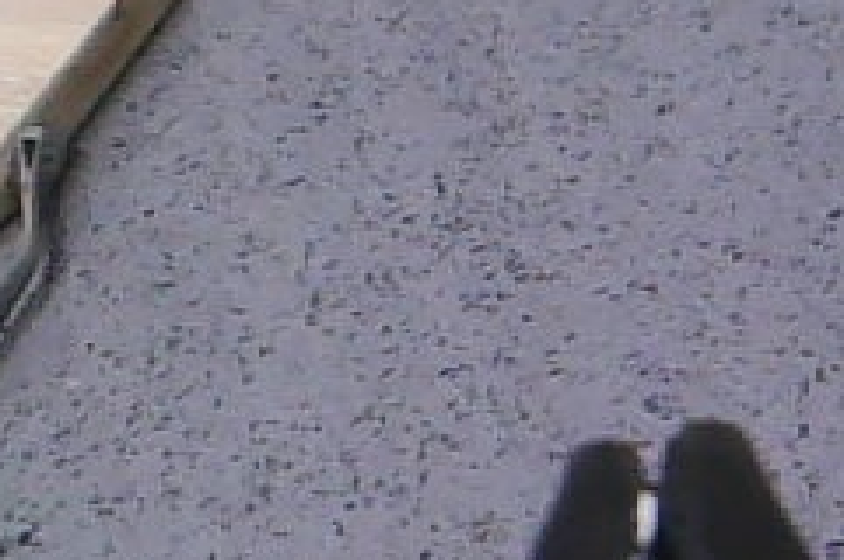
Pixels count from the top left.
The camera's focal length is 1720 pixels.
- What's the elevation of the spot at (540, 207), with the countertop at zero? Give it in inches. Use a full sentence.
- Measured up from the countertop, the spot at (540, 207) is at 0.0 in.
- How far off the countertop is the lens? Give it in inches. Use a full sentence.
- The camera is 10.5 in above the countertop.
